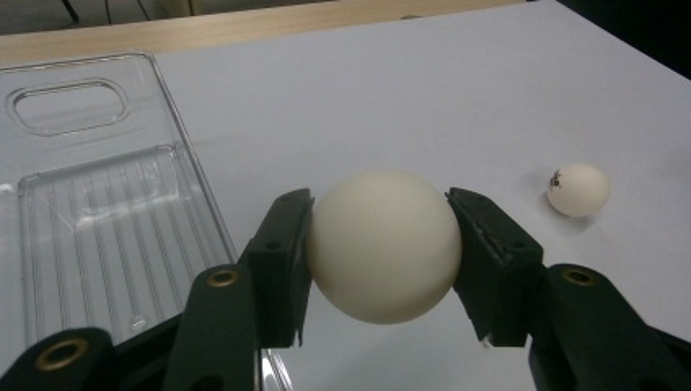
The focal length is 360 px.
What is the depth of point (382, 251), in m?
0.07
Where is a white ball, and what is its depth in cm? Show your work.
Pixel: (579, 191)
Edges: (567, 213), (591, 165)
Span in pixels = √((591 - 567)² + (213 - 165)²) = 54 px
Real span ≈ 3.8 cm
Depth = focal length × real span / span in pixels = 360 × 3.8 / 54 = 25.3 cm
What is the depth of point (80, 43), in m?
0.35
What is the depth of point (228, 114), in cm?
28.4
